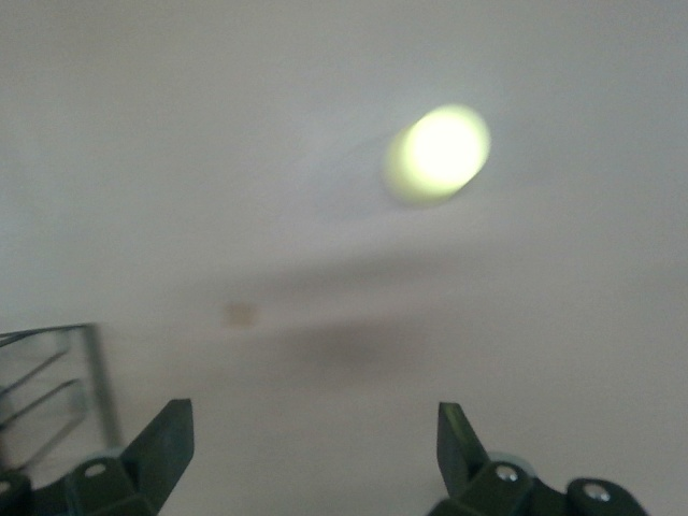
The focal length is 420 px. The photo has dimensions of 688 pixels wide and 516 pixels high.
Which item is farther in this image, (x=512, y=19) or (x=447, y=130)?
(x=512, y=19)

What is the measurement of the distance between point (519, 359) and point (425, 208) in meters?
0.170

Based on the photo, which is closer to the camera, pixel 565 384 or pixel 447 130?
pixel 447 130

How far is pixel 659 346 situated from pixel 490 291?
166 mm

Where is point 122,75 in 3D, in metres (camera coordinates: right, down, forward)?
(-0.206, -0.168, 0.377)

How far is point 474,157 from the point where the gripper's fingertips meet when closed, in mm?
212

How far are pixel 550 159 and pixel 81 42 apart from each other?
0.437 meters

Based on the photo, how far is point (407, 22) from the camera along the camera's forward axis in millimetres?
360

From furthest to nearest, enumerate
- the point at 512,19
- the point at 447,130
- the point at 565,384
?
the point at 565,384 > the point at 512,19 > the point at 447,130

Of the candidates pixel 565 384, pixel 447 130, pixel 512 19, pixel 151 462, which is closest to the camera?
pixel 151 462

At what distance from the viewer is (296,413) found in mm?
412

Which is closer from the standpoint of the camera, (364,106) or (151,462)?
(151,462)

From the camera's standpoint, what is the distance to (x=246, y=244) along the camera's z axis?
15.44 inches

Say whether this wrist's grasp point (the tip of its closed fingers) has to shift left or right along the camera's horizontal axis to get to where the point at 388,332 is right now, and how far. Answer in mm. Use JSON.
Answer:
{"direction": "right", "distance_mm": 51}

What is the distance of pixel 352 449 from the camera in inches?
16.31

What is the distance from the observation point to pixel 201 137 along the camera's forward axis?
0.381 metres

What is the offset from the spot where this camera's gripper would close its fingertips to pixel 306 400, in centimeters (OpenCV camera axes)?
(-2.8, 7.9, 24.6)

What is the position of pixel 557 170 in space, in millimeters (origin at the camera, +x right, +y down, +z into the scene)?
(188, -80, 370)

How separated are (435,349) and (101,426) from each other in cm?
34.9

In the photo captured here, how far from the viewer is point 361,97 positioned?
14.57 inches

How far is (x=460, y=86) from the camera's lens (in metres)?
0.365

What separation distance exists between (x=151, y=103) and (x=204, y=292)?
0.597ft

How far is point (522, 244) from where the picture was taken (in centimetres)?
37.9

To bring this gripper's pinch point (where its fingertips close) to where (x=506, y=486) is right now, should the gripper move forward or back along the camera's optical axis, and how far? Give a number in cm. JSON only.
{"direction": "back", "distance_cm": 6.4}

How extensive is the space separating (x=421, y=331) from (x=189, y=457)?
10.99 inches

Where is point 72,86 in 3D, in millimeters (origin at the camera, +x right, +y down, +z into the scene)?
(-253, -160, 380)

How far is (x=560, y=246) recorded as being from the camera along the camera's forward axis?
0.378 m
